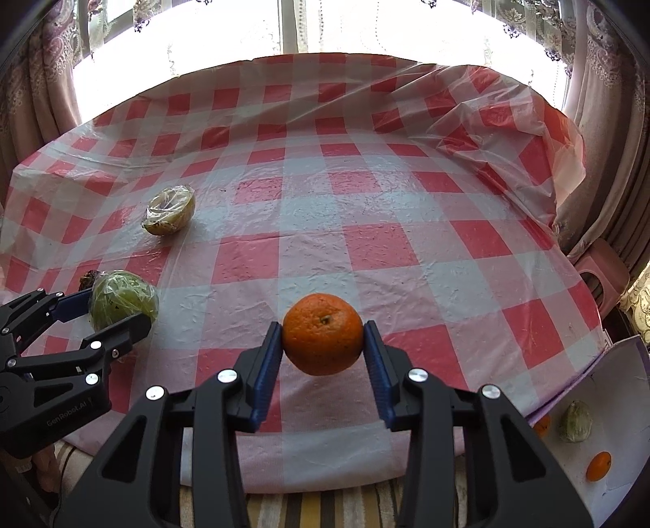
viewer distance to the green fruit at (122,299) - 12.3 centimetres
distance between the orange at (323,333) and the green fruit at (122,299) - 13.3 centimetres
camera-to-surface at (319,87) distance - 42.0 centimetres
